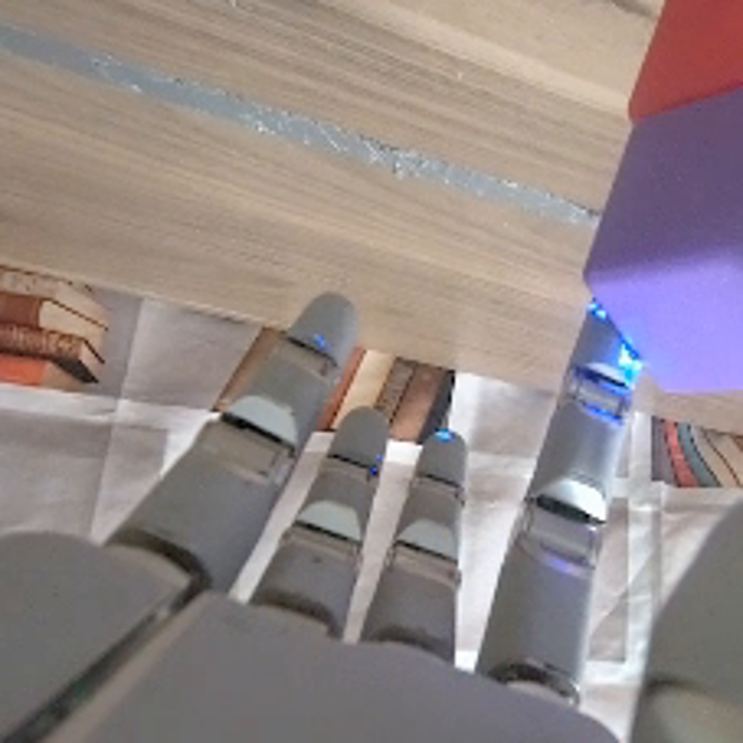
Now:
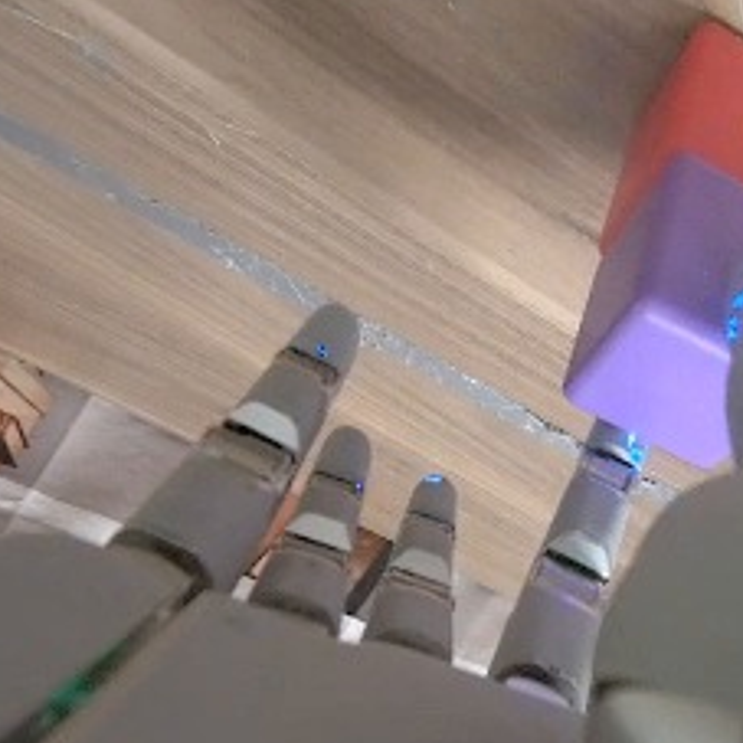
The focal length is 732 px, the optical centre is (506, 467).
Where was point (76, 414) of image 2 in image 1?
[136, 320]
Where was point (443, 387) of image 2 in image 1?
[484, 200]
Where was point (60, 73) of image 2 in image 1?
out of view
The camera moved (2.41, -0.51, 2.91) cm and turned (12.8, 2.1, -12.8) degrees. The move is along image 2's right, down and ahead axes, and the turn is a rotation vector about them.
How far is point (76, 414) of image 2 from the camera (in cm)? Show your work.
Match in image 1: (136, 320)
Lens distortion: small, but non-square pixels can throw off triangulation
Depth by eye ≈ 50.2 cm
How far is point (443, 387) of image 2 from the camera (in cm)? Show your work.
Match in image 1: (484, 200)
Lens distortion: small, but non-square pixels can throw off triangulation
Depth by eye ≈ 35.1 cm
